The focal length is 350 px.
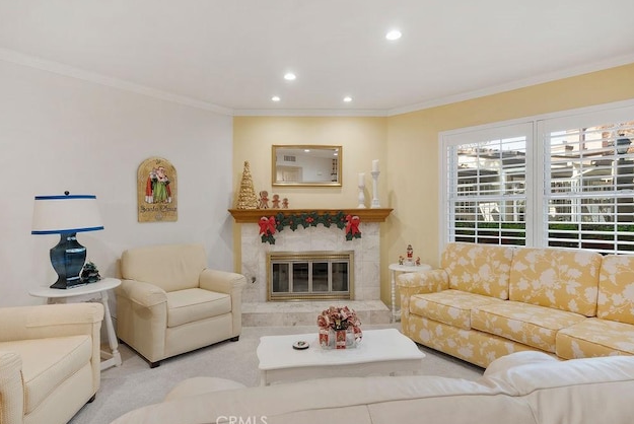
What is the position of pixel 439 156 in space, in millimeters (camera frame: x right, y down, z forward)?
(1493, -672, 4323)

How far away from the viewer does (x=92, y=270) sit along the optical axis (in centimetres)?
306

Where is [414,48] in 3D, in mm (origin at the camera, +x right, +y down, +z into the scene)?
(793, -1333, 2898)

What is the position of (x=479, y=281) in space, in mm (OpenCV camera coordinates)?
(1576, 675, 3446)

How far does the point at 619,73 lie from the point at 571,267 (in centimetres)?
175

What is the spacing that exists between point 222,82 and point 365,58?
4.97ft

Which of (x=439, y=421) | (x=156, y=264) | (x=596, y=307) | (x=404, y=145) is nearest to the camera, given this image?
(x=439, y=421)

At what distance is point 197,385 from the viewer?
4.58ft

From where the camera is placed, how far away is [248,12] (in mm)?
2359

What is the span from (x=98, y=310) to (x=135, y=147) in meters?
1.99

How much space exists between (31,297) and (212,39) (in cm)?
268

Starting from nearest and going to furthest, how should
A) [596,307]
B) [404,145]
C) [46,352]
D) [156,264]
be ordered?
[46,352] < [596,307] < [156,264] < [404,145]

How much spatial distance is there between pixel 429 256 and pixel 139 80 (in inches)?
149

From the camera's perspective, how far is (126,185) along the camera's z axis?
376 cm

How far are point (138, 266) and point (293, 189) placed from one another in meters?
2.09

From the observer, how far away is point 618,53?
301 centimetres

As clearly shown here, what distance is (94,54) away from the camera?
2.99 m

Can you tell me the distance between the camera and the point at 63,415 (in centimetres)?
210

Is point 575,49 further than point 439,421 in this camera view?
Yes

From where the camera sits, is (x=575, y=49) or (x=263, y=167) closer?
(x=575, y=49)

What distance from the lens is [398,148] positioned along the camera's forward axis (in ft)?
15.4

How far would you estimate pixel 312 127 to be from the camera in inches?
187

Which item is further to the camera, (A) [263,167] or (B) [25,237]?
(A) [263,167]
